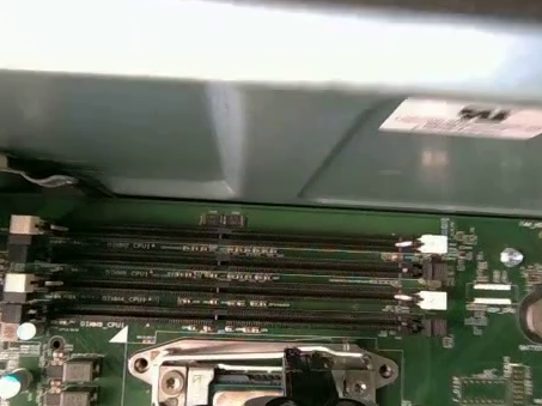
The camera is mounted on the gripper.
Estimate the camera's range to the point at column 119, row 266. In cm, please.
Answer:
18.4 cm.
Check whether the distance from the camera to the point at column 291, row 139 exceeds 13 cm.
Answer:
Nope.
How far away does the point at column 223, row 265 sit from the point where this was shot, in cm?
Answer:
18.6 cm.
dist the point at column 53, row 404 to the point at column 223, row 265, in cm?
Answer:
8.2 cm.
